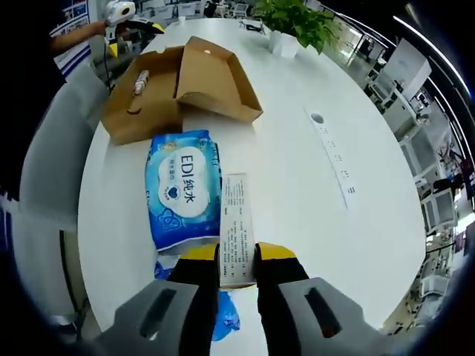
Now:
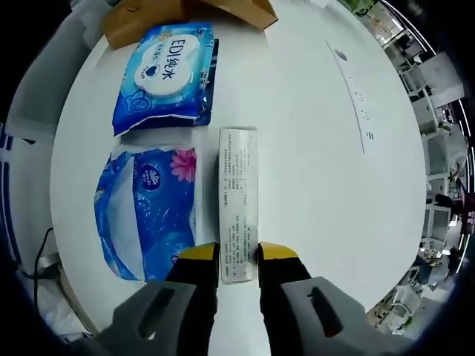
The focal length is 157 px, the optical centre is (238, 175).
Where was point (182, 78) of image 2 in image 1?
[203, 201]
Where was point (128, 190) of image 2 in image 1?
hidden
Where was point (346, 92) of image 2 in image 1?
[326, 159]
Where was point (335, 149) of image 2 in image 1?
[322, 218]
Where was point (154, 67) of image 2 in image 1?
[175, 189]
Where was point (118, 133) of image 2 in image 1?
[160, 247]
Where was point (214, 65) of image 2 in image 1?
[219, 175]
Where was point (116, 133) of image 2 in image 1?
[158, 247]
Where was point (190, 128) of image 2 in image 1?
[214, 234]
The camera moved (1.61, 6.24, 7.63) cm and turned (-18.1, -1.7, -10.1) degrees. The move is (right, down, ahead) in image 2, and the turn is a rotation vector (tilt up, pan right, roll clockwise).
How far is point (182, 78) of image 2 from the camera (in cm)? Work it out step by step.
Match in image 1: (203, 201)
Lens distortion: too large to triangulate
Depth by eye ≈ 13.5 cm
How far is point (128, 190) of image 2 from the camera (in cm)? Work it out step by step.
Match in image 1: hidden, so can't triangulate
Depth by eye ≈ 9.9 cm
